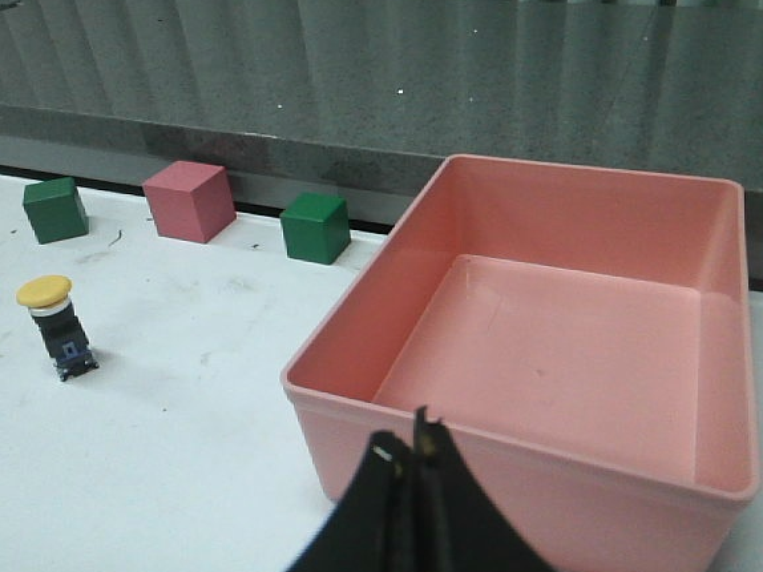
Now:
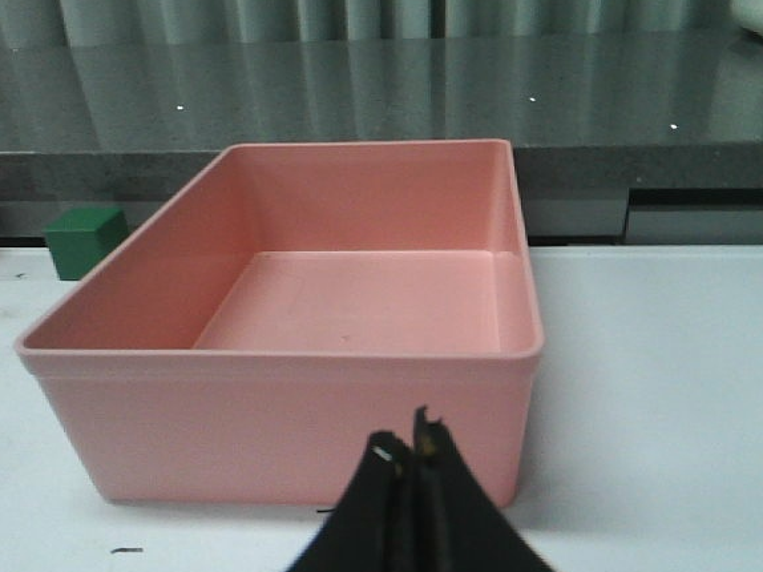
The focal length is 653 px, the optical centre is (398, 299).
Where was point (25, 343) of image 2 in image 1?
[289, 378]
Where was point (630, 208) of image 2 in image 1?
out of view
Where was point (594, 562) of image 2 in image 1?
out of view
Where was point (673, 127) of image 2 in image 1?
out of view
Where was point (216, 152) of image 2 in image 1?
[435, 159]
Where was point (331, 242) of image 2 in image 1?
[531, 254]
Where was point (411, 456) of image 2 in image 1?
on the gripper
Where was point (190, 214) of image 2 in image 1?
[412, 234]
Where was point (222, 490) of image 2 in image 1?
hidden
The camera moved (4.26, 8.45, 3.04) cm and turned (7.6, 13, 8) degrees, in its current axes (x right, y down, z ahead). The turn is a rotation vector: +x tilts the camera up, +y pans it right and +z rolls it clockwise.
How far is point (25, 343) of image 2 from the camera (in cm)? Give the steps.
In image 1: (289, 378)
Lens distortion: small
Corrected for the turn = (289, 378) rotated by (-7.6, -13, -8) degrees = (143, 503)
Shift in y = 503 − 343 = 160 px
Pixels from centre = 503 − 299 = 204 px
Depth = (focal length × move down − pixels from centre × move ahead) ÷ shift = (653 × 8.45 − 204 × 3.04) ÷ 160 = (5517.85 − 620.16) ÷ 160 = 4897.69 ÷ 160 = 30.6 cm
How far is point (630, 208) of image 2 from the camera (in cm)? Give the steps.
In image 1: out of view, so can't triangulate
Depth ≈ 57.8 cm
